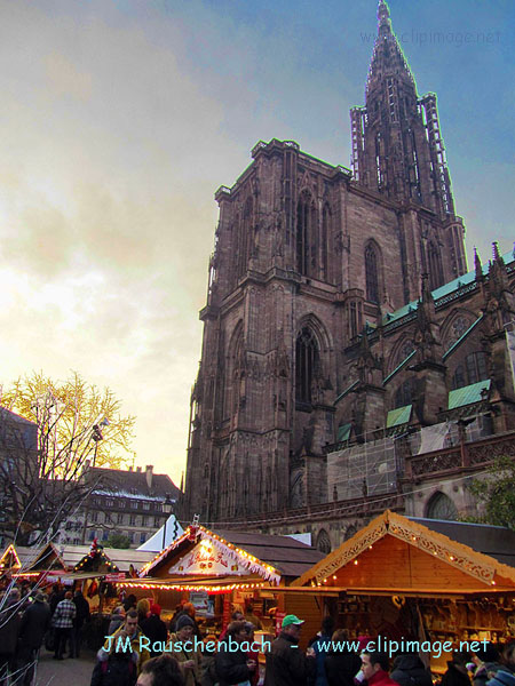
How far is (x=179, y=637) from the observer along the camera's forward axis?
6059 millimetres

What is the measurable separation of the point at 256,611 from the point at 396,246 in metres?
41.6

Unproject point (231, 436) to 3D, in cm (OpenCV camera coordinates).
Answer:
(-168, 608, 3509)

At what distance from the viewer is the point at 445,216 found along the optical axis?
171ft

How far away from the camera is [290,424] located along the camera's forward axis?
1373 inches

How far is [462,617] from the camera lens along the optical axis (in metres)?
7.28

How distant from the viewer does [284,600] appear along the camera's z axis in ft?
32.4

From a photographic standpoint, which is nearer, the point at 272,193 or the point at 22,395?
the point at 22,395

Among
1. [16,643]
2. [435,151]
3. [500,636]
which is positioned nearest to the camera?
[500,636]

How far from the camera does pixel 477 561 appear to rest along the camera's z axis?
671 cm

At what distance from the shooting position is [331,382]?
130 feet

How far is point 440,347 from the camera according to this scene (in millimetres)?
28828

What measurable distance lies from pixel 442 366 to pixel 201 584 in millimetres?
20062

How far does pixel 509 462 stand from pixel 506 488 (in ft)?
3.19

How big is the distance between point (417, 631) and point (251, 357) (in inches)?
1154

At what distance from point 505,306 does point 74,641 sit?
21362 mm

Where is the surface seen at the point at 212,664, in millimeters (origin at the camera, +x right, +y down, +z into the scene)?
(-451, 3213, 5367)

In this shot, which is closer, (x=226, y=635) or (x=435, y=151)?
(x=226, y=635)

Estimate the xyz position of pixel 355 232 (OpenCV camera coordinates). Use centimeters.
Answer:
(843, -952, 4638)

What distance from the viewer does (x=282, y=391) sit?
116 feet

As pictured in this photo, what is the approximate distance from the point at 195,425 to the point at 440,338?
19679mm

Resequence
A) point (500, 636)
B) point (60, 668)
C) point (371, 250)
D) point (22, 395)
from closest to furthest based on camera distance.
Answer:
point (500, 636) → point (60, 668) → point (22, 395) → point (371, 250)

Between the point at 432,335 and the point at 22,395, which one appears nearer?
the point at 22,395
